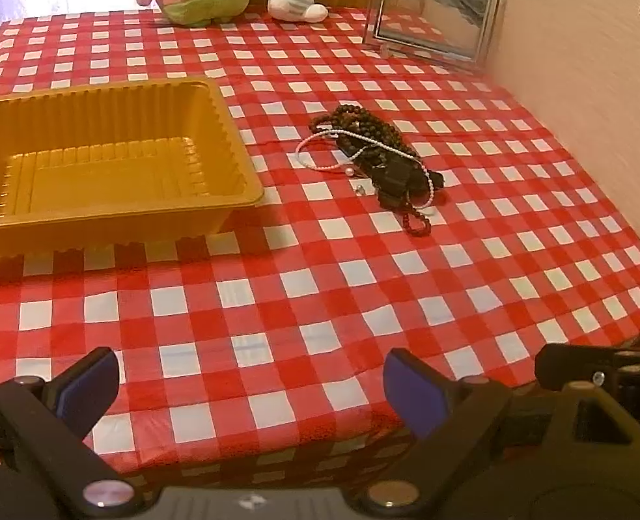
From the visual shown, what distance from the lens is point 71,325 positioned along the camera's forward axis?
338 millimetres

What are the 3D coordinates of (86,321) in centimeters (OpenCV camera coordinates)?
(-17.9, 5.0, 34.4)

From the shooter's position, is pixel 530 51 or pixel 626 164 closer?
pixel 626 164

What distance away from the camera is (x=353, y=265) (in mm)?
438

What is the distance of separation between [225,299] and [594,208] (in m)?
0.499

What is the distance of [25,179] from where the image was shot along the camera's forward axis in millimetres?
429

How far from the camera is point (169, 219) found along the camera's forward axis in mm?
386

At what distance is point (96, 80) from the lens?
58.2cm

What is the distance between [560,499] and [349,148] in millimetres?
497

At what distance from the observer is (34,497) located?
2.02 inches

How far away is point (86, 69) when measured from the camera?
0.597 m

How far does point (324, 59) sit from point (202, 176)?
360 mm

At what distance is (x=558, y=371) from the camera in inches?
6.99

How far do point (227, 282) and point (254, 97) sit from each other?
31.3 cm

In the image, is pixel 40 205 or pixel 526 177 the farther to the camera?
pixel 526 177

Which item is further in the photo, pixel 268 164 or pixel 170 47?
pixel 170 47

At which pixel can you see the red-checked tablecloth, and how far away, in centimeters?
[264, 293], 40.1 centimeters

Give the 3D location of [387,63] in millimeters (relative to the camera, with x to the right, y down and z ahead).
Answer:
(118, -321, 754)

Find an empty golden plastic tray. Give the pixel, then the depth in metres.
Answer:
(99, 166), 0.463 metres
